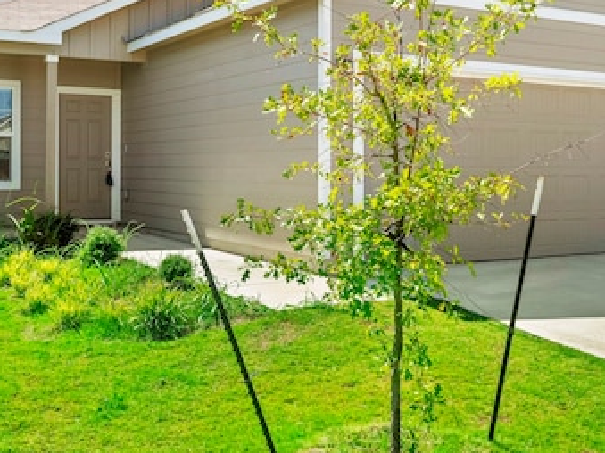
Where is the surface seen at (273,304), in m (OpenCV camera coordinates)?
(-0.25, 0.65, 6.31)

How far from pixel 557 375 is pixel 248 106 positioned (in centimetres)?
513

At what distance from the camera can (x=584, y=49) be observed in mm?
9267

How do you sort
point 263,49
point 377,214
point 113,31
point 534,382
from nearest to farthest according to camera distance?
point 377,214 < point 534,382 < point 263,49 < point 113,31

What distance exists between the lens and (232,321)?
18.8ft

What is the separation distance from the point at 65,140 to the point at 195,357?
25.3 feet

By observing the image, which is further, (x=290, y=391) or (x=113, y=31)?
(x=113, y=31)

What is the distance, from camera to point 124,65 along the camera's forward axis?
11935 millimetres

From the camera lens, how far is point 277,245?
8280 millimetres

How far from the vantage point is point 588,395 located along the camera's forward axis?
169 inches

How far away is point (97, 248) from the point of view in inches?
325

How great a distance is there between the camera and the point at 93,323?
18.3ft

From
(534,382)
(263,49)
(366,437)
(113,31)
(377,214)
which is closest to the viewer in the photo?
(377,214)

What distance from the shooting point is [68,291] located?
626cm

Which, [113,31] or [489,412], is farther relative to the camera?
[113,31]

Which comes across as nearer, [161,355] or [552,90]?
[161,355]

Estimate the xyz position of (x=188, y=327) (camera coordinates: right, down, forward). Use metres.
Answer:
(-0.85, 0.75, 5.51)

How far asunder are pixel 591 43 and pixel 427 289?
7.32m

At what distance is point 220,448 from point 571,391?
2086 mm

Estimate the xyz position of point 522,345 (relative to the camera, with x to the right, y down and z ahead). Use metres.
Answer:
(1.48, 0.80, 5.13)

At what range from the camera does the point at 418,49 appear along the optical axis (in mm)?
3130

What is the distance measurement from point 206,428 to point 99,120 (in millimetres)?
9053

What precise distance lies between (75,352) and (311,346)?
5.20ft
